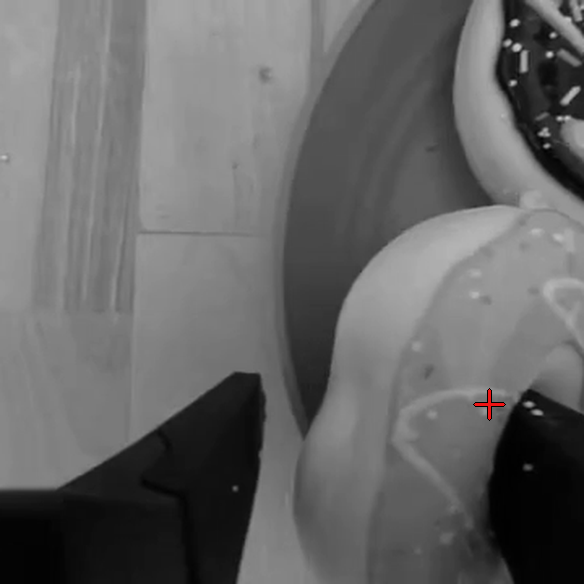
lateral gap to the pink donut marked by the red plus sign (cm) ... right by 1.5
